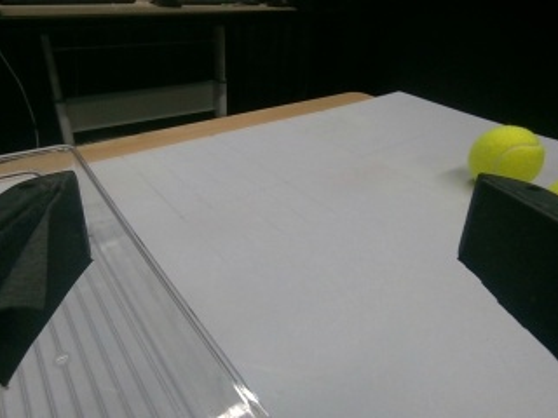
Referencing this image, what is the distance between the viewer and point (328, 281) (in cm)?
27.7

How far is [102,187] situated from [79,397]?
0.218 meters

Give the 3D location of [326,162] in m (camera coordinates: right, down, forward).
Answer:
(0.055, -0.054, 0.448)

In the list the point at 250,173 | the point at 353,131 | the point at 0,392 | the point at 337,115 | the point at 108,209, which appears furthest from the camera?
the point at 337,115

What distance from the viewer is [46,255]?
68 mm

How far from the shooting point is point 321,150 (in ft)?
1.563

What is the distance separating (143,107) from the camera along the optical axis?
1.574 metres

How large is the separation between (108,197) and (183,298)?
0.483 ft

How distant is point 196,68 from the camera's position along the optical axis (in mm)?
1656

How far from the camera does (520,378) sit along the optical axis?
0.222 m

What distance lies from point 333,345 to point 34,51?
1.512 meters

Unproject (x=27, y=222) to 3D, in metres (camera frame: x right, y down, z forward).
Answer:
(-0.045, 0.002, 0.064)

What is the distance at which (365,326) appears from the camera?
245 mm

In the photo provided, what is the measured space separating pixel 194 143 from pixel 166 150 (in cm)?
3.8

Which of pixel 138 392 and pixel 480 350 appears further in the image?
pixel 480 350

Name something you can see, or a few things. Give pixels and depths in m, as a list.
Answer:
- tray (103, 331): 0.222 m
- balls (508, 152): 0.375 m

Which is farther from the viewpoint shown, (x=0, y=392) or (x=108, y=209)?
(x=108, y=209)

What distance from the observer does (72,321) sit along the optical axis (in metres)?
0.227
